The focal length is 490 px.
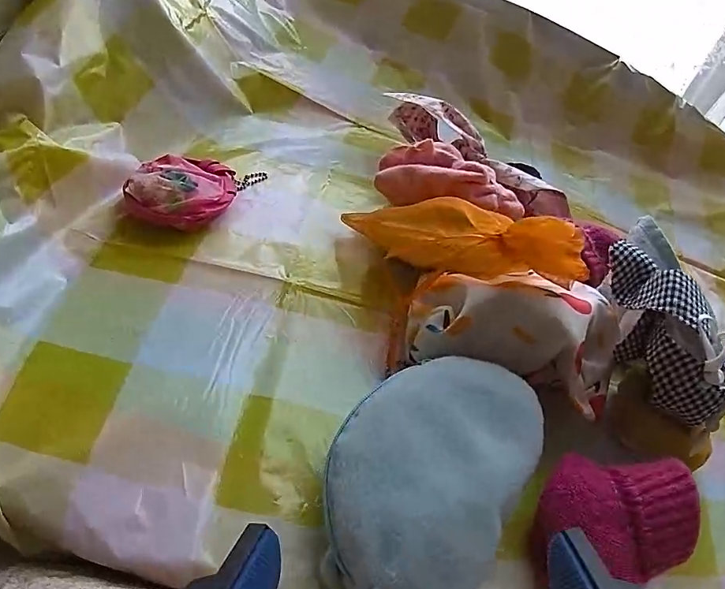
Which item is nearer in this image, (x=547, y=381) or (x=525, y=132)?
(x=547, y=381)

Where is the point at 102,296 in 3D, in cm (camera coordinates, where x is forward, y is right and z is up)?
(23.1, -13.7, 0.5)

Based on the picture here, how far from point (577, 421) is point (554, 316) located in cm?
7.8

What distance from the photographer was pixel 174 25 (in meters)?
0.33

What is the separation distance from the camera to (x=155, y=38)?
0.32 metres

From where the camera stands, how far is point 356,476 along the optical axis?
0.542 feet

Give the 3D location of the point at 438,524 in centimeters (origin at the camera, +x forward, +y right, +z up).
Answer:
(15.1, 2.5, -7.8)

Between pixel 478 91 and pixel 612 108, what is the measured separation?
0.603 ft

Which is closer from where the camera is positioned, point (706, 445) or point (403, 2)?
point (706, 445)

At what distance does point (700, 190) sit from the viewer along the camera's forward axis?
21.24 inches

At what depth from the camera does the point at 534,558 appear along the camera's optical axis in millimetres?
182

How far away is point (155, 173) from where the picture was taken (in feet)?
0.92

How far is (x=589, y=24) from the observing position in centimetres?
58.8

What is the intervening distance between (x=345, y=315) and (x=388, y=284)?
0.04 metres

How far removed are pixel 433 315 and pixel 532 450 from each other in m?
0.08

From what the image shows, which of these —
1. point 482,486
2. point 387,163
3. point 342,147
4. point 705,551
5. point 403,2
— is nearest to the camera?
point 482,486

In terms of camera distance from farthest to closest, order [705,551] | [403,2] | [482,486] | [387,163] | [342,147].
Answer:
1. [403,2]
2. [342,147]
3. [387,163]
4. [705,551]
5. [482,486]

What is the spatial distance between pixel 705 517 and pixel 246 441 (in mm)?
272

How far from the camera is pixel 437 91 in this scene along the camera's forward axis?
51.9cm

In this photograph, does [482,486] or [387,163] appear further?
[387,163]

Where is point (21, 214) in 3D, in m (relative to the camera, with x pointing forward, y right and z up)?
(0.215, -0.183, 0.054)

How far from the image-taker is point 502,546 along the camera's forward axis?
18.4 centimetres

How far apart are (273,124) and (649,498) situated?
0.39 metres
